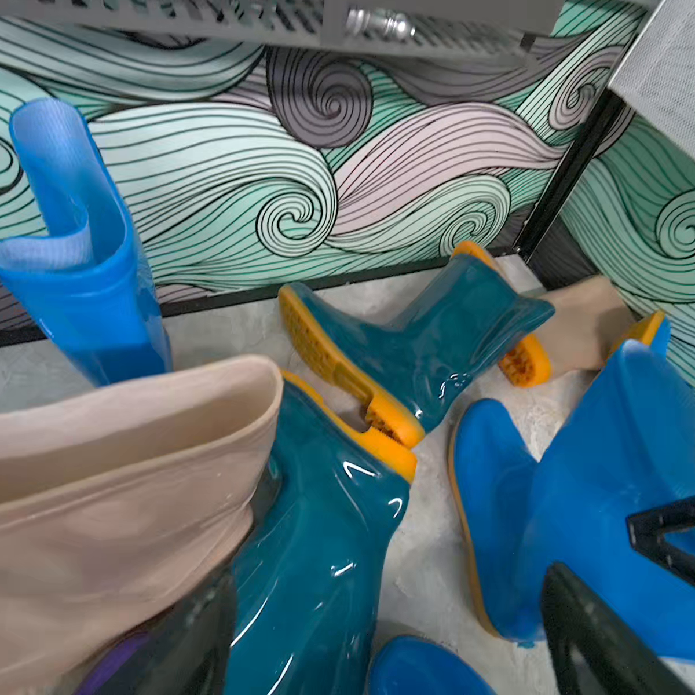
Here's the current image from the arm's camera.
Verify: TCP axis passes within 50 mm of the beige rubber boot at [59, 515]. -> no
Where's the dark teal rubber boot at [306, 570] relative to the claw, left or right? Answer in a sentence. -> Aligning the TCP with the dark teal rubber boot at [306, 570] requires a shift to the left.
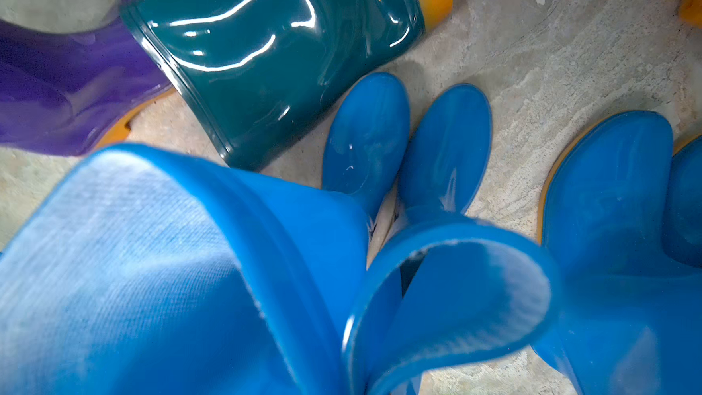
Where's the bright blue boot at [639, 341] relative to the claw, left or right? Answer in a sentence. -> Aligning the TCP with the bright blue boot at [639, 341] requires a shift to the right.
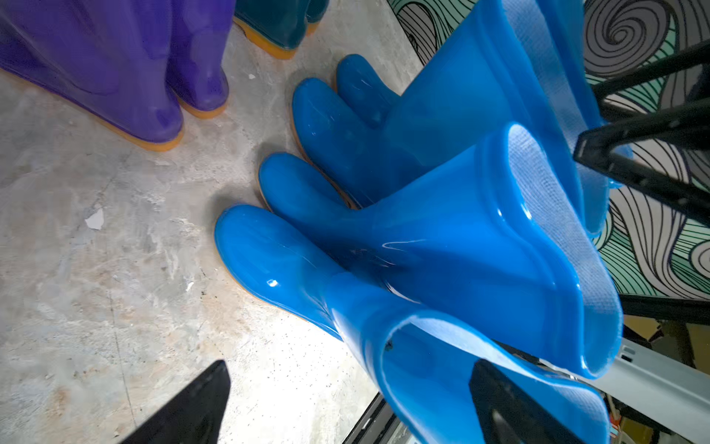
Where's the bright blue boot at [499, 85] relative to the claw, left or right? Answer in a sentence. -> Aligning the TCP with the bright blue boot at [499, 85] requires a shift to the right.
